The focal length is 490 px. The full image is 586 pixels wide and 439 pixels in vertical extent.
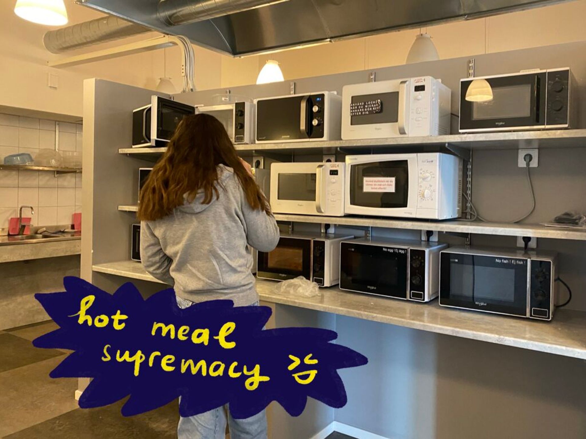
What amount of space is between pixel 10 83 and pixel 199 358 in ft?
12.8

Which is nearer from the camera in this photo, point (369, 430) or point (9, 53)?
point (369, 430)

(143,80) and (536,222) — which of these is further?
(143,80)

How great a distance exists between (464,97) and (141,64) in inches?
170

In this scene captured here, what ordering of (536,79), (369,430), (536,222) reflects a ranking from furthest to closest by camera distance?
1. (369,430)
2. (536,222)
3. (536,79)

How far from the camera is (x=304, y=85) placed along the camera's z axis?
287 cm

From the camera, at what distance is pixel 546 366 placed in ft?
7.01

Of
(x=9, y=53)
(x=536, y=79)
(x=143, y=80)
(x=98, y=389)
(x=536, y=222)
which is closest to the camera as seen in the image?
(x=98, y=389)

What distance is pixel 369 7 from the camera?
3059 mm

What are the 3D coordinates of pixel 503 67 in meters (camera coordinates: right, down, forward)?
(0.97, -0.70, 2.24)

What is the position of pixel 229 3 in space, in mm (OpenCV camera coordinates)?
(-382, -1304, 2930)

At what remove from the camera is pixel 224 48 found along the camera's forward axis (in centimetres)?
370

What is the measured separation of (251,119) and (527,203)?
1.44 meters

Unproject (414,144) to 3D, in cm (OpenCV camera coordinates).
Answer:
(53, -33, 212)

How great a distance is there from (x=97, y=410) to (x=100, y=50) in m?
3.65

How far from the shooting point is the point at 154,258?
5.97 ft

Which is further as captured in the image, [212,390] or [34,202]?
[34,202]

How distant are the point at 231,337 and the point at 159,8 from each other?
2.60 m

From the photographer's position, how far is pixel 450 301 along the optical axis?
6.75ft

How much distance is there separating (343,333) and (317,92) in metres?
1.31

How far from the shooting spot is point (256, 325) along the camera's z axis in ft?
4.41

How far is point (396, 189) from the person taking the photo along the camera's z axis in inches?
84.7

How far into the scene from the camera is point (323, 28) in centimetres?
329
